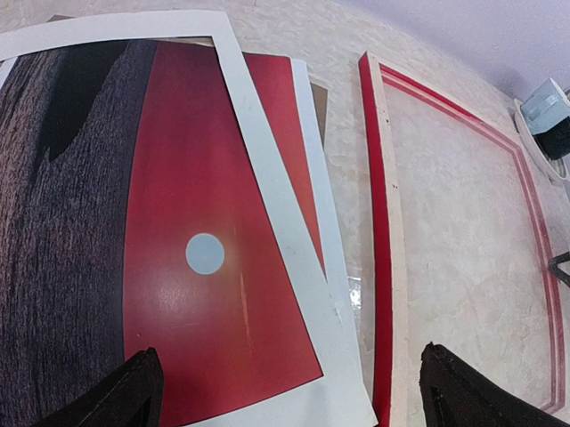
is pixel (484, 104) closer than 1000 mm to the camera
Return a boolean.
True
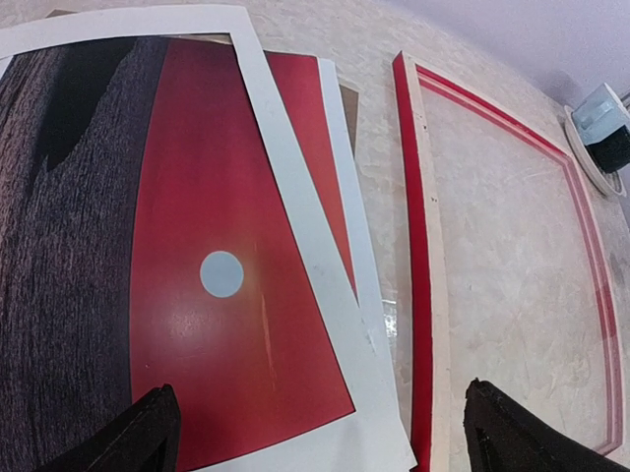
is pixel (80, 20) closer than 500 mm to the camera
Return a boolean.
True
